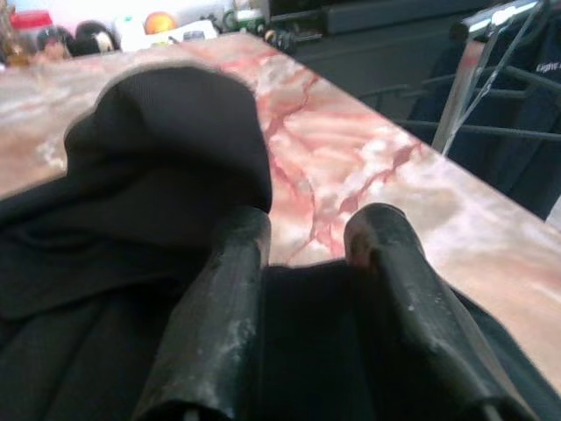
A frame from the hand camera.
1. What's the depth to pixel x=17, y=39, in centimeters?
93cm
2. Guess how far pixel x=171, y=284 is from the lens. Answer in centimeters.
11cm
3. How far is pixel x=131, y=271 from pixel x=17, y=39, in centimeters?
113cm
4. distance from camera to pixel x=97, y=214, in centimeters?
12cm
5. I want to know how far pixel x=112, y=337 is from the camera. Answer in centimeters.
11cm
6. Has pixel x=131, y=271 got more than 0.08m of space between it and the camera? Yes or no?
Yes
